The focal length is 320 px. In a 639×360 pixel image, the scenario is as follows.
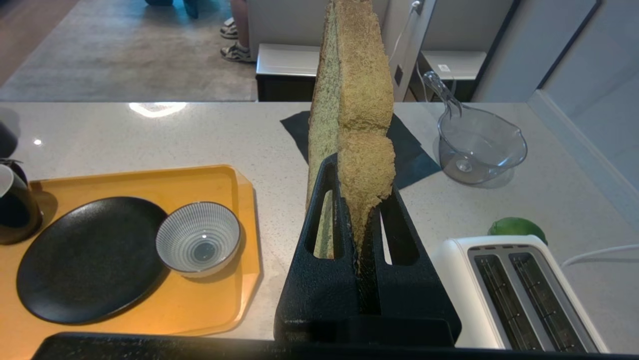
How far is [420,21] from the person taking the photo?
1531 millimetres

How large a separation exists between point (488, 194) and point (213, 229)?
1.742 feet

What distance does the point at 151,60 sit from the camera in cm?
225.2

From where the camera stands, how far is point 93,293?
17.43 inches

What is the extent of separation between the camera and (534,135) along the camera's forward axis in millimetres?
776

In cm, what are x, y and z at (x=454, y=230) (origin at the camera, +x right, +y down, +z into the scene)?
(24.4, 8.9, 58.0)

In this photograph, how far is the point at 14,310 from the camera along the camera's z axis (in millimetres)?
430

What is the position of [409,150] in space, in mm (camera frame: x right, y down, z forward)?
(194, -68, 700)

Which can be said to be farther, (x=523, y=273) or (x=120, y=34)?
(x=120, y=34)

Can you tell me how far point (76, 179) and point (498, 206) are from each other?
78.9 centimetres

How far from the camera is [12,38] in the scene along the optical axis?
228.0cm

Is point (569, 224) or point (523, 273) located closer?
point (523, 273)

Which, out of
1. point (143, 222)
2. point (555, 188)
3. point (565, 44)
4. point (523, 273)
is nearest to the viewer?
point (523, 273)

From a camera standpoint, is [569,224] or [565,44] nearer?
[569,224]

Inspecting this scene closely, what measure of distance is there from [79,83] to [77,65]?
9.14 inches

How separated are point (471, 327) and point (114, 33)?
10.002 ft

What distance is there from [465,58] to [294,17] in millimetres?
1181

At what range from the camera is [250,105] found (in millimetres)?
750

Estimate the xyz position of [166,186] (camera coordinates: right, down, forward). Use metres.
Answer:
(-0.283, 0.009, 0.580)

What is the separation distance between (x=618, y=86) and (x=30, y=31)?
3.416 meters

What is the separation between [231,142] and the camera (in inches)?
26.34

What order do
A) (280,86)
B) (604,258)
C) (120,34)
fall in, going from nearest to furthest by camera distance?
(604,258)
(280,86)
(120,34)

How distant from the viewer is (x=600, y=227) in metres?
0.617
